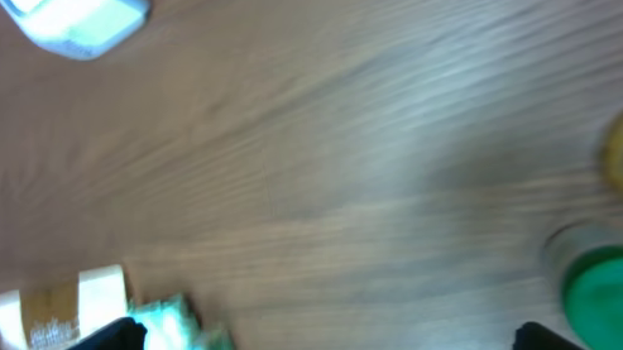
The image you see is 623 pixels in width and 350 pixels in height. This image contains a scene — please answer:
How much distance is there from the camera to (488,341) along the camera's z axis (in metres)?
0.325

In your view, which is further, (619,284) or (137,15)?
(137,15)

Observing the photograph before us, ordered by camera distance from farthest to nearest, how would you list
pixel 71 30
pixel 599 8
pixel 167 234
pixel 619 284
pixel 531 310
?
pixel 167 234
pixel 71 30
pixel 531 310
pixel 599 8
pixel 619 284

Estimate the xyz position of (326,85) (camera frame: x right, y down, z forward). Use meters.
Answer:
(0.014, -0.075, 0.347)

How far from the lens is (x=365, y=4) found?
327mm

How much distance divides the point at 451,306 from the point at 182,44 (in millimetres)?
334

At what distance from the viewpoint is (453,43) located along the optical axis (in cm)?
30.7

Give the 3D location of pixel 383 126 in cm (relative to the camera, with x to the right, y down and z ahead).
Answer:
(6.0, -3.9, 33.4)

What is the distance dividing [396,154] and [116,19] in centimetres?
27.6

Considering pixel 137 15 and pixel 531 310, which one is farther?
pixel 137 15

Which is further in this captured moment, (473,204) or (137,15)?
(137,15)

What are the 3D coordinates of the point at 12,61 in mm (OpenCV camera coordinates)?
(-321, -122, 465)

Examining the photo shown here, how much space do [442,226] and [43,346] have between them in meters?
0.416

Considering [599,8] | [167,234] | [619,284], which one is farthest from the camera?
[167,234]

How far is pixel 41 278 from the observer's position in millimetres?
496

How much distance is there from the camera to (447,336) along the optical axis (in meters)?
0.336

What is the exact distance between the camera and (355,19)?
0.331m

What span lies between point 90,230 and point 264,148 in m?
0.232

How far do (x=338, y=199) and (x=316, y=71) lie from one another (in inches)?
4.32

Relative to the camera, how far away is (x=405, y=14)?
31.7 cm

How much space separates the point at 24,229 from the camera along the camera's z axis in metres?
0.494

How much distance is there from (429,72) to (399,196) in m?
0.101

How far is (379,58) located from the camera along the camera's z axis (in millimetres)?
329
